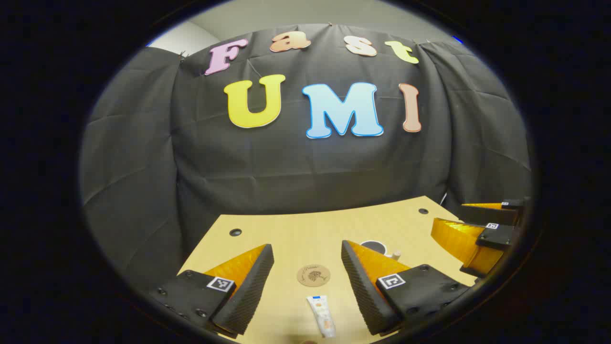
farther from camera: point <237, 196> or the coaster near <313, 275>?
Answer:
That would be point <237, 196>.
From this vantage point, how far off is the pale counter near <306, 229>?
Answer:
Estimated at 58.7cm.
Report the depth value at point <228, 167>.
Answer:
80.8cm or so.
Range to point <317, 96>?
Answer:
Close to 70.4cm.
